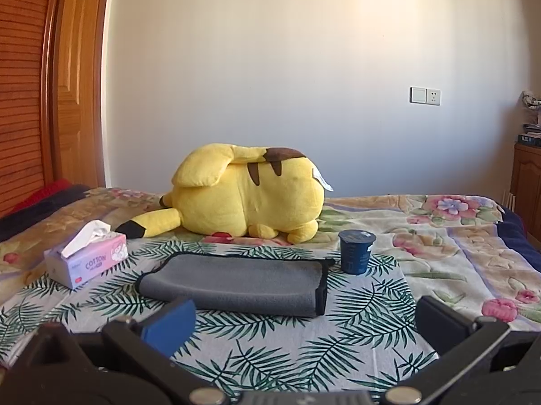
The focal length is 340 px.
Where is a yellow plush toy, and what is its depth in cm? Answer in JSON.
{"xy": [264, 192], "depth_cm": 77.1}
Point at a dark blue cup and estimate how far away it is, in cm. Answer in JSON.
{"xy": [356, 243], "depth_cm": 56.5}
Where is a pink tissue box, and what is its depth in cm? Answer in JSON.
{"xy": [93, 259], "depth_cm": 50.0}
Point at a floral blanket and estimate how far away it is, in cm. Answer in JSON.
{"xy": [449, 251], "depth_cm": 72.8}
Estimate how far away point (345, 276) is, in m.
0.574
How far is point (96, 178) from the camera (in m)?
1.749
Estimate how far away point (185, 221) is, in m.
0.759
